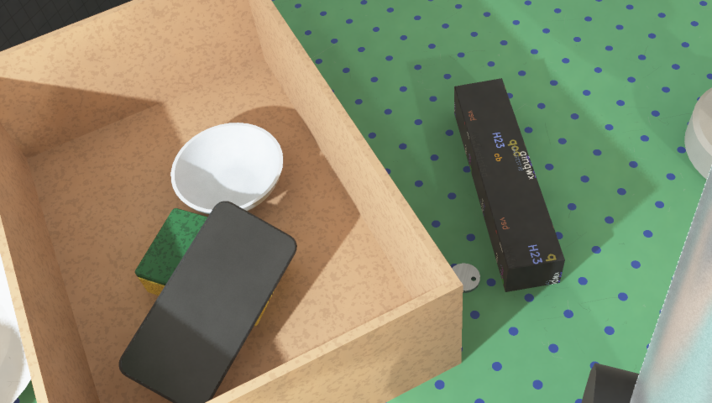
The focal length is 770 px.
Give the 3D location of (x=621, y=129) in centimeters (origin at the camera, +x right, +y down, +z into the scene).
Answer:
(23.6, -6.4, 68.4)

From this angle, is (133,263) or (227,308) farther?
(133,263)

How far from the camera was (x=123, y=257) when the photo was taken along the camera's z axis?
2.152ft

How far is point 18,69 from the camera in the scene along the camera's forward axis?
65.9 cm

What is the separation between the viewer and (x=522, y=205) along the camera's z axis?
605mm

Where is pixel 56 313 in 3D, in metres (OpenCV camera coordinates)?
(-0.223, 0.084, 0.576)

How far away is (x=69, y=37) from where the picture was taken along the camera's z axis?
659mm

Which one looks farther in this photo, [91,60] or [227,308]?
[91,60]

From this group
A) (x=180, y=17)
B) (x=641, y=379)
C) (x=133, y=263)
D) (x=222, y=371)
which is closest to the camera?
(x=641, y=379)

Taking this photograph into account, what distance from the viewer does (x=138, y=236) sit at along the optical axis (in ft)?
2.188

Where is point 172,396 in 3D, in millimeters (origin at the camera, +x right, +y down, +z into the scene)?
(-130, 139, 547)

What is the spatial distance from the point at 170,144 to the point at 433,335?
34.1 centimetres

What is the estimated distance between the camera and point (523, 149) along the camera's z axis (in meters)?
0.636

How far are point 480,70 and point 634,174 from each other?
0.179 metres

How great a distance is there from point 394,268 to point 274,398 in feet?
0.599

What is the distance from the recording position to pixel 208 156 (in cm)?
69.4

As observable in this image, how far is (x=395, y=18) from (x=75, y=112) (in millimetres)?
330

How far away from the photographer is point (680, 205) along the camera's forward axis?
63.3cm

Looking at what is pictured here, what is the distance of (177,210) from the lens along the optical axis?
638 mm

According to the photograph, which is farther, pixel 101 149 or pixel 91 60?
pixel 101 149

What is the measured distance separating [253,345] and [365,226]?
13.7 cm

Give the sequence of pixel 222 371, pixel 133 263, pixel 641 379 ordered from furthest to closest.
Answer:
pixel 133 263 > pixel 222 371 > pixel 641 379

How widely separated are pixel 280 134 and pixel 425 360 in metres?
0.276
